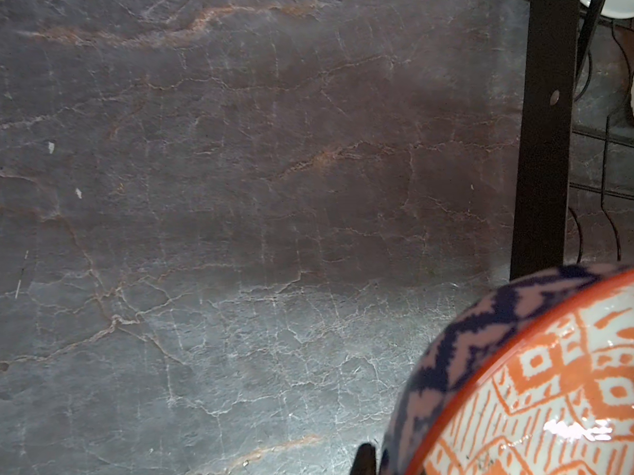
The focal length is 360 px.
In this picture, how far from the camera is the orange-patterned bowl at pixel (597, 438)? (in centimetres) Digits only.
10.4
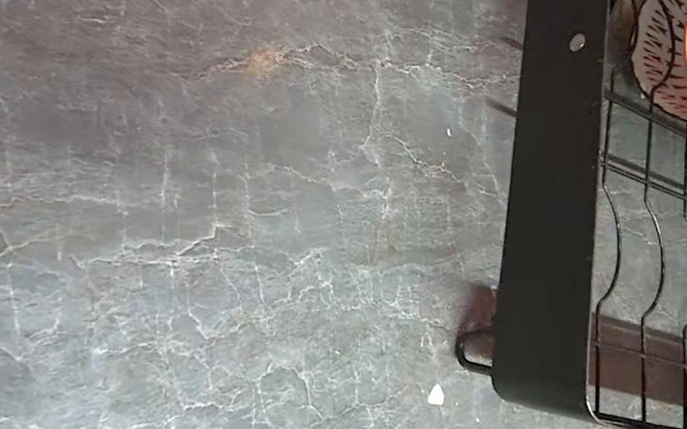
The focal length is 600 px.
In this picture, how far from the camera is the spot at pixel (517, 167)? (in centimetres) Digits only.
30.1
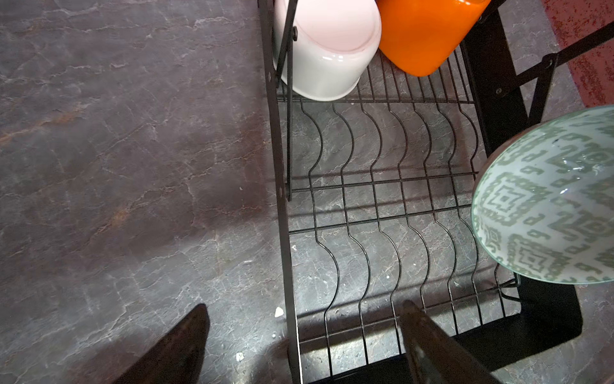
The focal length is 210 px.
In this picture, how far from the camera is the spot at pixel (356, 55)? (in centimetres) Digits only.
19.1
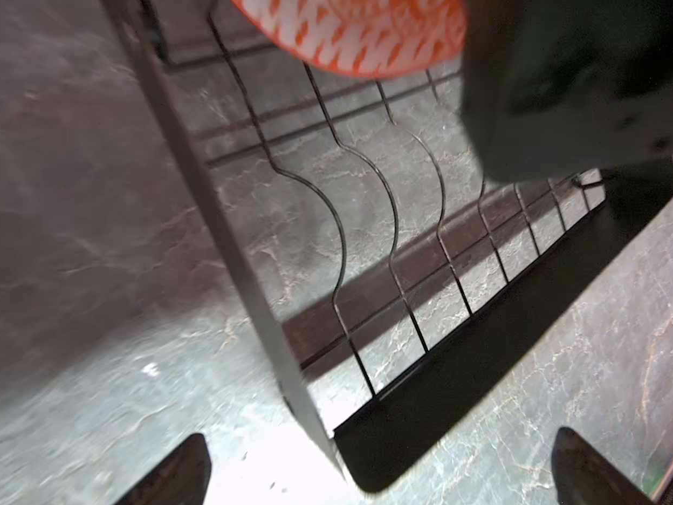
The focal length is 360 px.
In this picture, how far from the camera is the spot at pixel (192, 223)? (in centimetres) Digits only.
17.5
